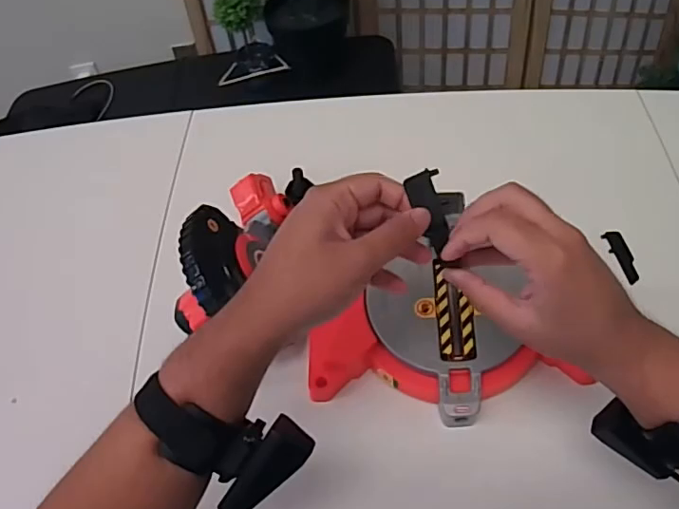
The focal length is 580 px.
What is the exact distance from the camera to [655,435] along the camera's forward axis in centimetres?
32.0

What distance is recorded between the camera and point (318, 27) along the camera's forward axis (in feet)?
3.800

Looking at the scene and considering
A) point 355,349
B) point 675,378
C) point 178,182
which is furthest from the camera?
point 178,182

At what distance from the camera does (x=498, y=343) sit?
0.474 meters

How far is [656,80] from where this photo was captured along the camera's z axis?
1141 mm

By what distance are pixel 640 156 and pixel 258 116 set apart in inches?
19.34

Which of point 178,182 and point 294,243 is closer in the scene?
point 294,243

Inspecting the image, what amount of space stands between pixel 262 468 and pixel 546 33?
1267 millimetres

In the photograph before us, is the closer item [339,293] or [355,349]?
[339,293]

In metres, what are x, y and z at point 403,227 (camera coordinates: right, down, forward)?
(0.037, -0.015, 0.338)

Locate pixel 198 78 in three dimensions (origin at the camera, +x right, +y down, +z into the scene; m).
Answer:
(-0.332, -0.403, 1.281)

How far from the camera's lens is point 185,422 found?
301 millimetres

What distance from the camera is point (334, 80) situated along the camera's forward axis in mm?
1222

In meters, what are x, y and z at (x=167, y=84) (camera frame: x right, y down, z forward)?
(-0.405, -0.388, 1.273)

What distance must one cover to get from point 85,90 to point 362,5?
719 millimetres

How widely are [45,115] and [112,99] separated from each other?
0.568 feet

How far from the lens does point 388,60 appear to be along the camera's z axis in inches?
49.23

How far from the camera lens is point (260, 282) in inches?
12.62

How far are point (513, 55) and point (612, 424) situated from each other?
1.162m

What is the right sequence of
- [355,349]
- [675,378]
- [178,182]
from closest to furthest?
[675,378] → [355,349] → [178,182]

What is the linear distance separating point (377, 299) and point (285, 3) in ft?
2.760

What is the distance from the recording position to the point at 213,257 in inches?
18.31
